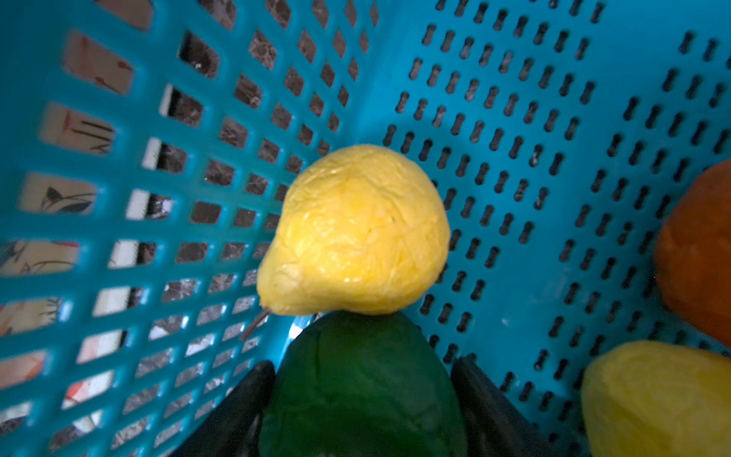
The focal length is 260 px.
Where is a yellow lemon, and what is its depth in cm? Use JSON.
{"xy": [356, 254], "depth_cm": 7.3}
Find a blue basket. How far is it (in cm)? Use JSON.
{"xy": [557, 107], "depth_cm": 10.9}
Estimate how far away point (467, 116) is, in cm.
11.4
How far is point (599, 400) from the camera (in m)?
0.089
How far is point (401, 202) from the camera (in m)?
0.075
